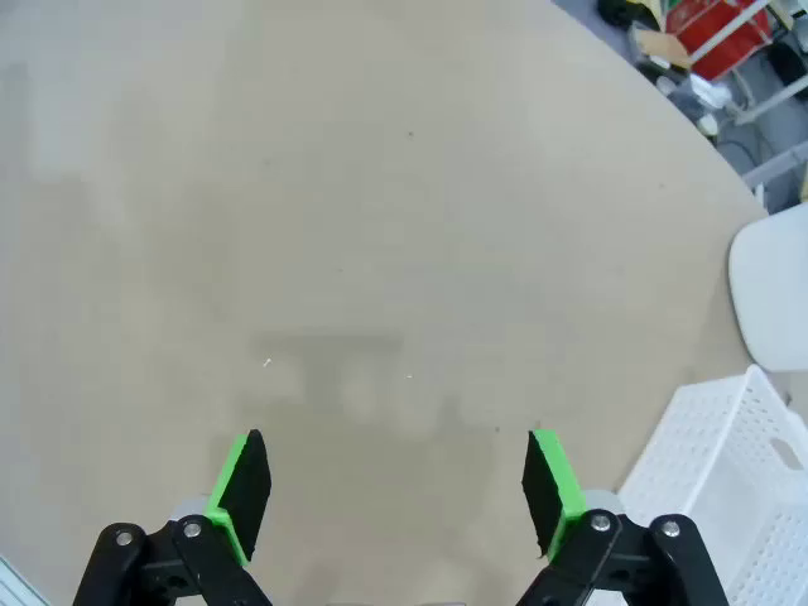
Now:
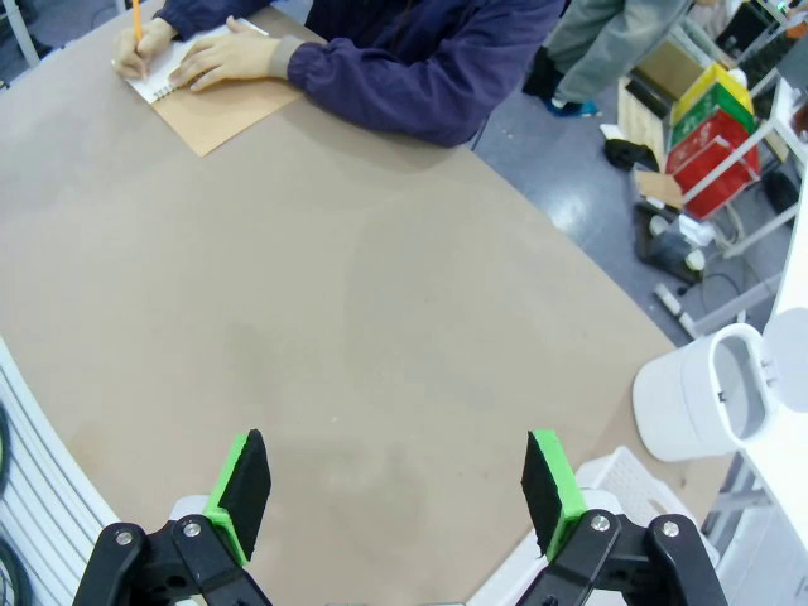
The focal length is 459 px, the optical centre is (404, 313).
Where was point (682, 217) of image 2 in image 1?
[693, 77]
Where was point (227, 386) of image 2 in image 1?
[90, 329]
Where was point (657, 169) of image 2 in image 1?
[657, 29]
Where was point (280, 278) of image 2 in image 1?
[161, 134]
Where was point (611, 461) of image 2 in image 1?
[743, 386]
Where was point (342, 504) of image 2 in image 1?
[301, 507]
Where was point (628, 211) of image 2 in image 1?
[632, 70]
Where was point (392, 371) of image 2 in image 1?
[360, 262]
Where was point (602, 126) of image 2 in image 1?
out of view
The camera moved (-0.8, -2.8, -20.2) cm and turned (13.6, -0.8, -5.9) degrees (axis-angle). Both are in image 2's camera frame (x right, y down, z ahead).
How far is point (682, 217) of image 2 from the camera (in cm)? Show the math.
Match in image 1: (693, 77)
Lens distortion: too large to triangulate
Estimated depth: about 153.3 cm
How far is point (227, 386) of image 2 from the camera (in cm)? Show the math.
Match in image 1: (90, 329)
Lens distortion: too large to triangulate
Estimated depth: about 41.8 cm
